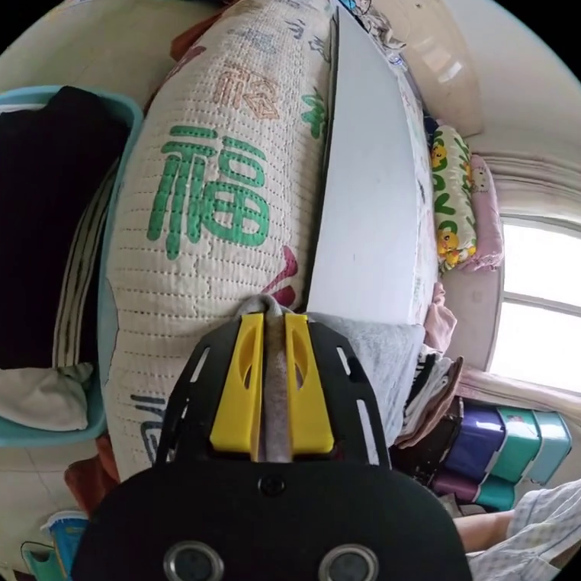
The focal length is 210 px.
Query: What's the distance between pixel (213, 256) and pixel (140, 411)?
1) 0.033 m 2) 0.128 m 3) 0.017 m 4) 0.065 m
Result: 2
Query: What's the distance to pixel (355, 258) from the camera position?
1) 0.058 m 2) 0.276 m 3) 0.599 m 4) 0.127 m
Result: 2
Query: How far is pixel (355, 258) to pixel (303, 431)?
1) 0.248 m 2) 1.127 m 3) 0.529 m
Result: 1
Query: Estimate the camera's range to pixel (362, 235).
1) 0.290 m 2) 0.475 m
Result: 1
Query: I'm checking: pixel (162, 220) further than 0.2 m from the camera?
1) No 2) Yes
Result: 1
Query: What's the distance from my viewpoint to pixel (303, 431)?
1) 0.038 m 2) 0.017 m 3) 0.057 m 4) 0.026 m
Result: 3
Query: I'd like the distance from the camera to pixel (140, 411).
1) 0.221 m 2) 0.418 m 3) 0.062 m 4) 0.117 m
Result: 4
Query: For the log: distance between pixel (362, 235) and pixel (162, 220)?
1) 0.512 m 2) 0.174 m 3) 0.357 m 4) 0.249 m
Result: 4
